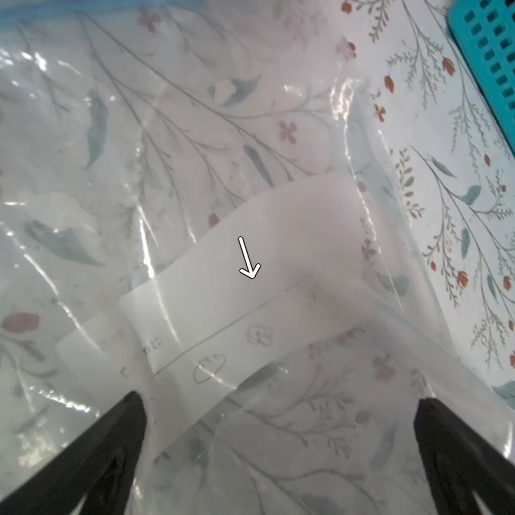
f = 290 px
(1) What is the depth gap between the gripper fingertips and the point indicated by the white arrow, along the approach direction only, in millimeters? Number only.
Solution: 67
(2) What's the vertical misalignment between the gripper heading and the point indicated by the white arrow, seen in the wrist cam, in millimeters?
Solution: 9 up
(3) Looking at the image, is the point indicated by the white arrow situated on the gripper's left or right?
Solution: left
